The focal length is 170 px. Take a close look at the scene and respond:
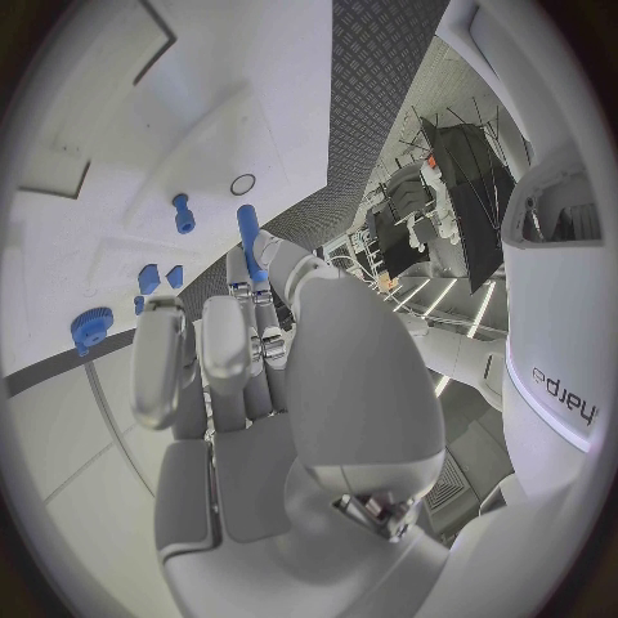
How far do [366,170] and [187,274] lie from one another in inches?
11.29

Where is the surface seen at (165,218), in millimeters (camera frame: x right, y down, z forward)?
(-104, -54, 99)

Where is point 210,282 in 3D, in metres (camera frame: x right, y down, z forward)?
(-0.179, -0.039, 0.303)

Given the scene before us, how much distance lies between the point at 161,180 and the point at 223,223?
0.087 meters

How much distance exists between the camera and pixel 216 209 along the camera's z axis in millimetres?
132

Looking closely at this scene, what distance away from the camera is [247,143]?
92 millimetres

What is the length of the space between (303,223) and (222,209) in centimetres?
19.3

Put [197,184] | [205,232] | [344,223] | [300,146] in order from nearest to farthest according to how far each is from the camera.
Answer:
[197,184] → [300,146] → [205,232] → [344,223]

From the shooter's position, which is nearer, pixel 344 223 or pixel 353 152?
pixel 353 152

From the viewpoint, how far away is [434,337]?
36.9 cm

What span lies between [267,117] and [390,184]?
1.751 metres

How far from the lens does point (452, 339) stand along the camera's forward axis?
1.099 feet

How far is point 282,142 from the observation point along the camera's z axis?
4.25 inches

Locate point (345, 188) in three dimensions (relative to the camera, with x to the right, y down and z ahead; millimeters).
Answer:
(67, -155, 250)

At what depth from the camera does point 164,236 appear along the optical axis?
0.114 meters

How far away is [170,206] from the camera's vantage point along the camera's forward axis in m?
0.093

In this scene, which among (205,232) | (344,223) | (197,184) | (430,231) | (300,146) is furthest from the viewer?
(430,231)

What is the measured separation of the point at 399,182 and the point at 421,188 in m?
0.235

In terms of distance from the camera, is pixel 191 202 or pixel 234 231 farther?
pixel 234 231

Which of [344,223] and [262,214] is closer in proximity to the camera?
[262,214]

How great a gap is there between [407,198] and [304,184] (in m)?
1.769

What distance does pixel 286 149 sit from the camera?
118 mm

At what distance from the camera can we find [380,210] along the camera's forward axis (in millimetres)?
2091
